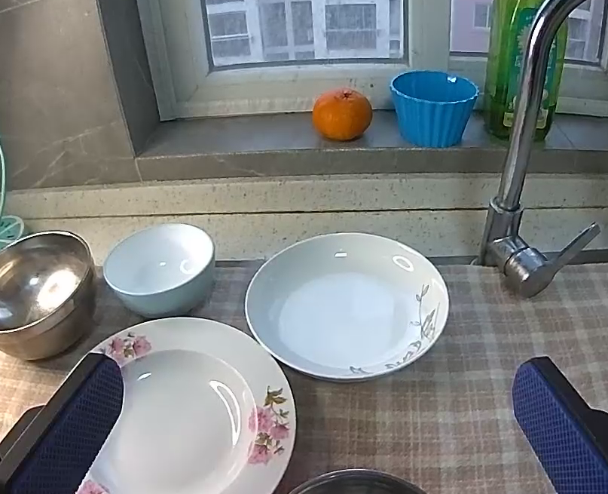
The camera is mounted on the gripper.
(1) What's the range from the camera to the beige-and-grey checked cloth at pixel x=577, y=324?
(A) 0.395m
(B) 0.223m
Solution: A
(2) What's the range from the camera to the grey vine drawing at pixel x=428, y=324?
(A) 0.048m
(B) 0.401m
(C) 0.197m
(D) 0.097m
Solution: B
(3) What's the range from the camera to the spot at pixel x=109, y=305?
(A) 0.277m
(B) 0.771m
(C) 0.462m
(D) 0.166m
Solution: C
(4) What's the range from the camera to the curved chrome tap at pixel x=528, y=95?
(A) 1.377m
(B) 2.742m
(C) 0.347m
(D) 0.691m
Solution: C
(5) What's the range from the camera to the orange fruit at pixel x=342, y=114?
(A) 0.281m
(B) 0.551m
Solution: B
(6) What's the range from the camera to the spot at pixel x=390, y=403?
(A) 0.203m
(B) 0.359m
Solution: B
